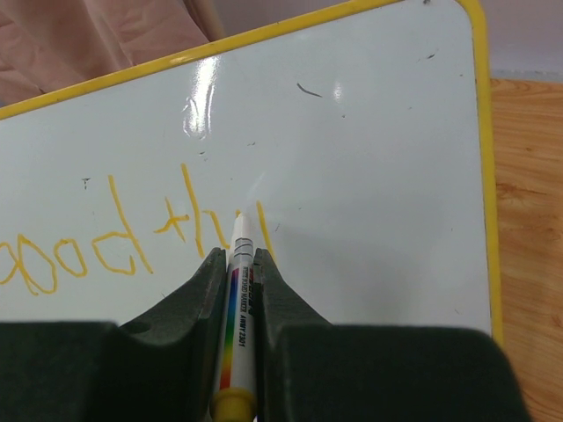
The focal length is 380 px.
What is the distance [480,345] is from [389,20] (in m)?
0.18

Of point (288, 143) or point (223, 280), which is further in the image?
point (288, 143)

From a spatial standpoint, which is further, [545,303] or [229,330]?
[545,303]

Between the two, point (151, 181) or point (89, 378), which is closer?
point (89, 378)

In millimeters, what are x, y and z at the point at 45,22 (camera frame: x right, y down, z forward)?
(-174, -139, 265)

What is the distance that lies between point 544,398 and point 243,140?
0.28 meters

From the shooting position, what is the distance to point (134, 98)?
19.4 centimetres

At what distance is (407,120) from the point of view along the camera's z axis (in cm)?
19.4

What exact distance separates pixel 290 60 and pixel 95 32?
17.9 centimetres

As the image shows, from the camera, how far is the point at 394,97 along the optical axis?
19.1 cm

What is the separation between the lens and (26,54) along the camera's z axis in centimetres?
33.4

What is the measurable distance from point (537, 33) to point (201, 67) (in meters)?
0.39

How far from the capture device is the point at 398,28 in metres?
0.18

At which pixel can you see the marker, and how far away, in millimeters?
(238,300), 107 millimeters

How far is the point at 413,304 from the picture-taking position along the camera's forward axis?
231 millimetres

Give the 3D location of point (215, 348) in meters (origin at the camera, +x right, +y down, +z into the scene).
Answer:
(-0.016, 0.034, 0.093)

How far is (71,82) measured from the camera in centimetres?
34.8

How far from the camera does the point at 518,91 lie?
421 mm
